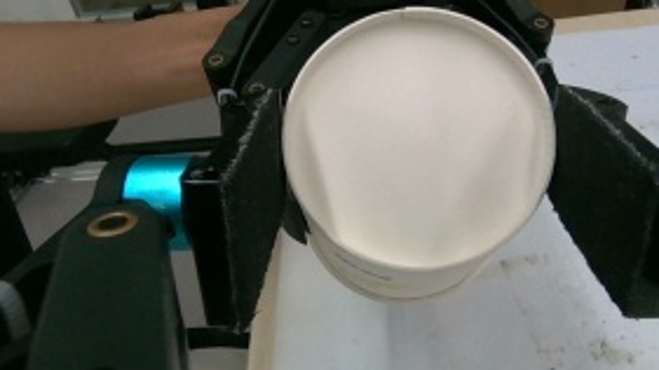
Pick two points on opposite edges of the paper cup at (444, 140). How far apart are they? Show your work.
Real size ≈ 5.3 cm
Edges: (295, 190), (551, 105)
Size in the image = √((551 − 295)² + (190 − 105)²) = 270 px
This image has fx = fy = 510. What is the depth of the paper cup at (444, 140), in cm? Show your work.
Distance from the camera = focal length × real size ÷ size in the image = 510 × 5.3 ÷ 270 = 10.0 cm
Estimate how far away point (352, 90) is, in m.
0.10
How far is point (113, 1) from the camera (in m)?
2.42
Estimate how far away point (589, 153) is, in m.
0.09
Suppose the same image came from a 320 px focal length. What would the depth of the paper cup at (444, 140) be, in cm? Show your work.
Distance from the camera = focal length × real size ÷ size in the image = 320 × 5.3 ÷ 270 = 6.3 cm
